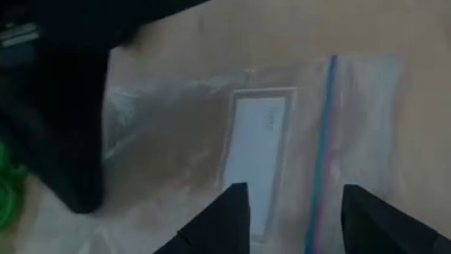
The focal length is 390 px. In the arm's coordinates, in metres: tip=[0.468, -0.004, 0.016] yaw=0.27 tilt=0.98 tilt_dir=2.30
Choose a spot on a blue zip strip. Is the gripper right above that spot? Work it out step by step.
Blue zip strip: at (332, 61)
Going straight down, the gripper lands at: (314, 215)
Offset right in the image ≈ 0.011 m
Offset up in the image ≈ 0.052 m
Image right, in the arm's axes = (cos(yaw), sin(yaw)) = (cos(0.27), sin(0.27)) = (0.964, 0.267)
Image up, in the arm's axes = (-sin(yaw), cos(yaw)) = (-0.267, 0.964)
Move = offset right × image right + offset up × image up = 0.011 × (0.964, 0.267) + 0.052 × (-0.267, 0.964) = (-0.003, 0.053) m
Target = tip + move = (0.468, -0.004) + (-0.003, 0.053) = (0.465, 0.049) m
Length of the move = √((-0.003)² + 0.053²) = 0.053 m
Lined up (within 0.02 m)? 0.053 ≥ 0.02, so no
